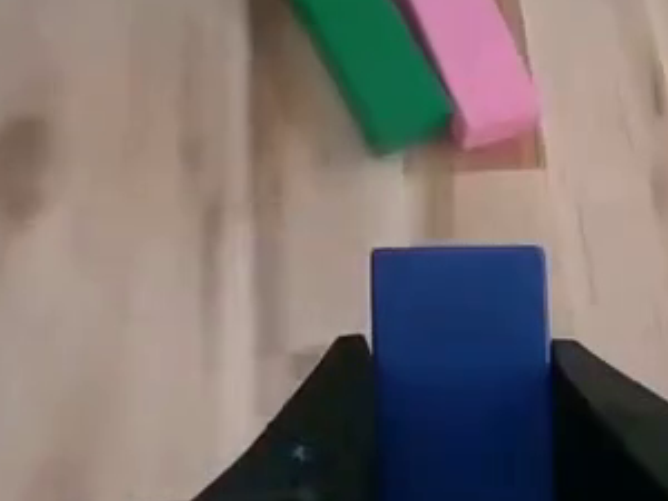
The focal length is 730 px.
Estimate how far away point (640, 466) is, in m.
0.069
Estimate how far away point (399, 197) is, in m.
0.209
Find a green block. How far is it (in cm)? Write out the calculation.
Position in the image: (368, 47)
Opposite edges: (321, 54), (397, 12)
Span in pixels = √((397 - 321)² + (54 - 12)²) = 87 px
Physical span ≈ 2.6 cm
Depth = focal length × physical span / span in pixels = 730 × 2.6 / 87 = 21.8 cm
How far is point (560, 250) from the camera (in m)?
0.209
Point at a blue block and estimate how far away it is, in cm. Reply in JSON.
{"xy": [457, 295], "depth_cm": 9.2}
